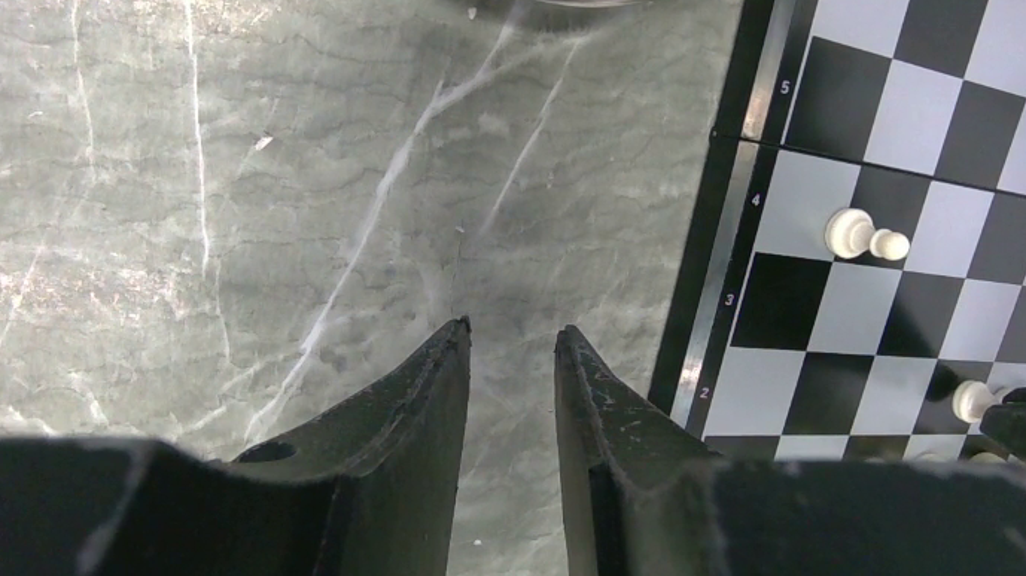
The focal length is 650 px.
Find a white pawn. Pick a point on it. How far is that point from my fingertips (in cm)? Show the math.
Where the fingertips would meet: pixel (510, 334), depth ≈ 14.9 cm
White pawn: pixel (852, 235), depth ≈ 20.0 cm
Forward = object depth - fingertip depth = 20.0 - 14.9 = 5.1 cm
Right of the fingertips ≈ 10.5 cm
Down from the fingertips ≈ -2.5 cm
Distance = sqrt(forward^2 + right^2 + down^2) = sqrt(5.1^2 + 10.5^2 + (-2.5)^2) = 11.9 cm
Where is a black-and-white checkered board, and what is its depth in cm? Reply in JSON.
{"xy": [979, 127], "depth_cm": 21.3}
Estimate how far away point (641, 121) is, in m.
0.191
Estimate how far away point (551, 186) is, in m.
0.188
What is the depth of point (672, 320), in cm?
21.1
